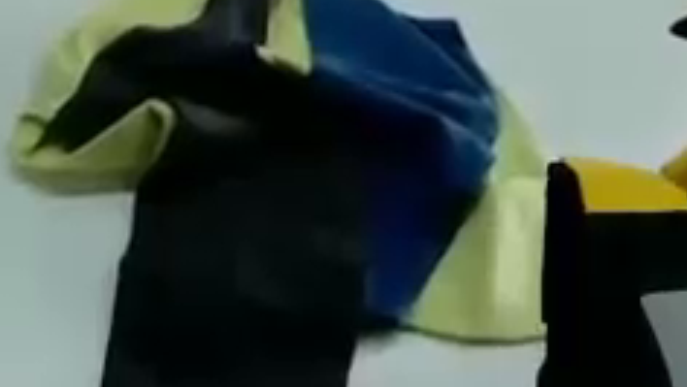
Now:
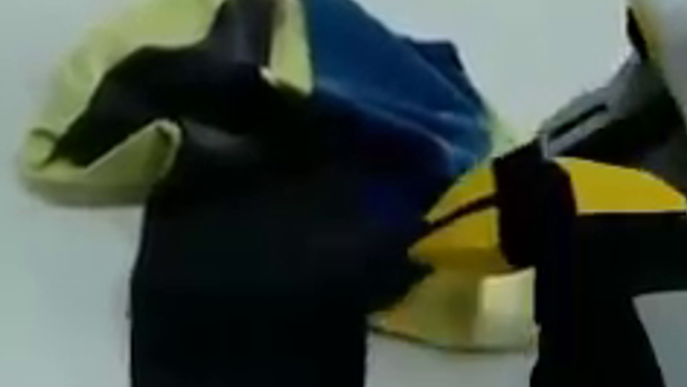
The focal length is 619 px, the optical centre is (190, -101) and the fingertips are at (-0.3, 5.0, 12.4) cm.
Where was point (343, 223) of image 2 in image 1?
[343, 207]
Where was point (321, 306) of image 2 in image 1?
[317, 294]
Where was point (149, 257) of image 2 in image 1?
[139, 245]
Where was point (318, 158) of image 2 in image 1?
[318, 139]
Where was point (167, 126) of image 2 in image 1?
[159, 107]
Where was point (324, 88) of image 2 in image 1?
[324, 67]
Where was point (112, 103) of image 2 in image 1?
[102, 85]
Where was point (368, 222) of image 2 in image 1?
[369, 205]
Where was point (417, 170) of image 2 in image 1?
[421, 150]
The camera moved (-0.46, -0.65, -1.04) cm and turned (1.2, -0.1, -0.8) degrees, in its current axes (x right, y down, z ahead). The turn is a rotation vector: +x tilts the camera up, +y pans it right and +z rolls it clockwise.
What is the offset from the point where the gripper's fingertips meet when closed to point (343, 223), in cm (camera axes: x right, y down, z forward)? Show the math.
In image 1: (343, 207)
Lens distortion: too large to triangulate
Depth by eye ≈ 25.7 cm
Right of the camera ≈ 7.2 cm
Down from the camera ≈ 15.3 cm
From the fingertips = (right, down, depth) - fingertips = (7.2, 15.3, 25.7) - (-0.3, 5.0, 12.4) = (7.5, 10.3, 13.3) cm
Between the fingers? no
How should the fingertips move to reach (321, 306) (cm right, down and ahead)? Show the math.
In image 1: (317, 294)
Lens distortion: too large to triangulate
Depth by eye ≈ 21.5 cm
Right of the camera ≈ 5.5 cm
Down from the camera ≈ 17.1 cm
From the fingertips = (right, down, depth) - fingertips = (5.5, 17.1, 21.5) - (-0.3, 5.0, 12.4) = (5.8, 12.1, 9.1) cm
Between the fingers? no
